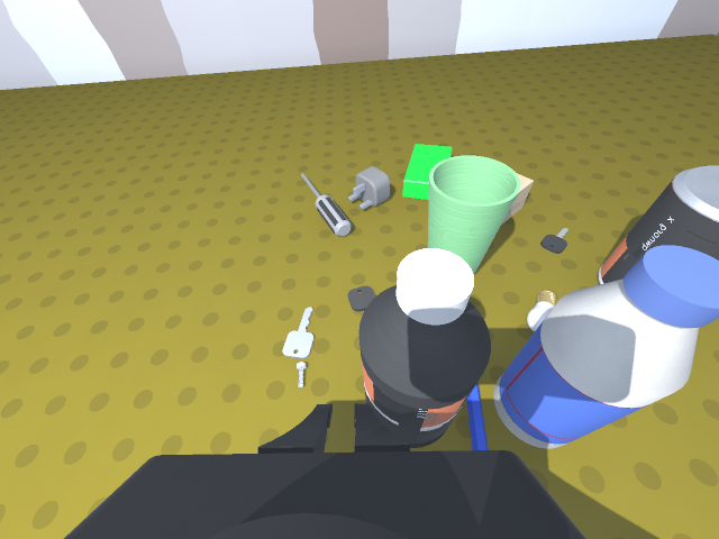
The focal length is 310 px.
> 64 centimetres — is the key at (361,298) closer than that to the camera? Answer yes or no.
yes
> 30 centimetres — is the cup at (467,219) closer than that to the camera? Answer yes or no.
yes
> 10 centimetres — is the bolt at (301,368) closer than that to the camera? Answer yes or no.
no
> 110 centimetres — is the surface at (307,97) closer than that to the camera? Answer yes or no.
yes
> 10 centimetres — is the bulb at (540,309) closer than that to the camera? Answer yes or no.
no
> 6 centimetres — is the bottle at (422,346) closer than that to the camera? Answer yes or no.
no
